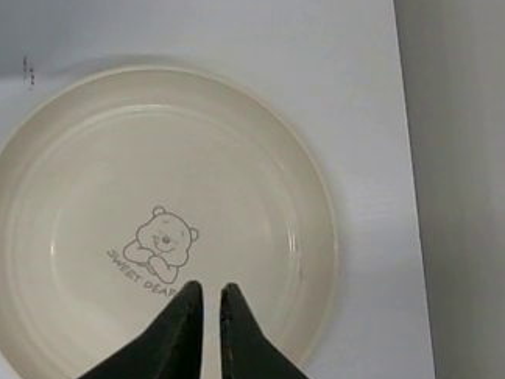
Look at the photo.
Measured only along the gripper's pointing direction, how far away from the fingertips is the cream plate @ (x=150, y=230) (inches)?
5.4 inches in the pointing direction.
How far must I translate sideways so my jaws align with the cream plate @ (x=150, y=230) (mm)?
Probably 44 millimeters left.
